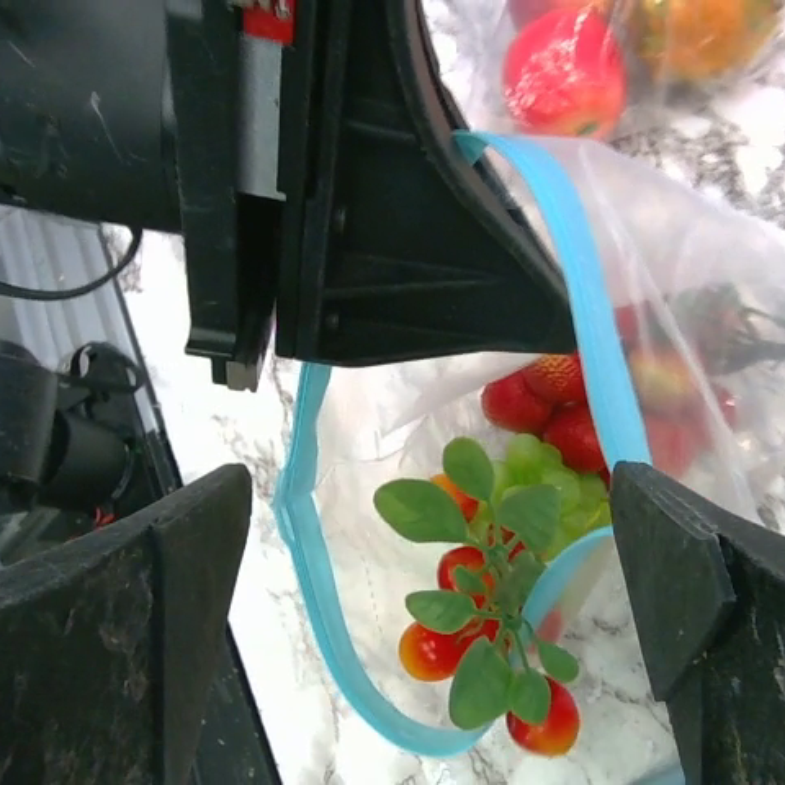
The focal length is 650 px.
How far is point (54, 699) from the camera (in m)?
0.074
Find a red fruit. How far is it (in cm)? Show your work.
Location: (563, 64)
Opposite edges: (502, 73), (625, 73)
Size in the image = 625 - 502 = 123 px
True size ≈ 7.4 cm
Depth = focal length * true size / size in the image = 650 * 7.4 / 123 = 39.1 cm
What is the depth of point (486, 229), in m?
0.152
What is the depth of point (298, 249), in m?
0.139
